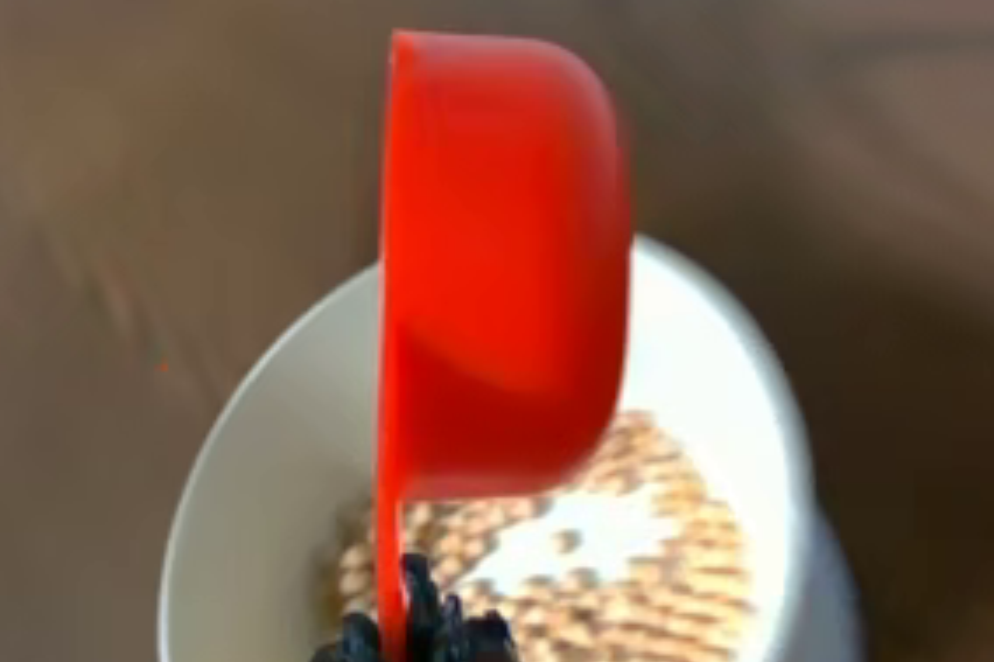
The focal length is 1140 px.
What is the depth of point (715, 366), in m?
0.261
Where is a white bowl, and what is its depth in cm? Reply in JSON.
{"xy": [288, 457], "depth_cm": 33.3}
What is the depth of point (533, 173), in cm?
12.4
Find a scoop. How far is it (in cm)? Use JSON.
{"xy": [505, 152], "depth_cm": 12.5}
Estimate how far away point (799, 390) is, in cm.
34.7
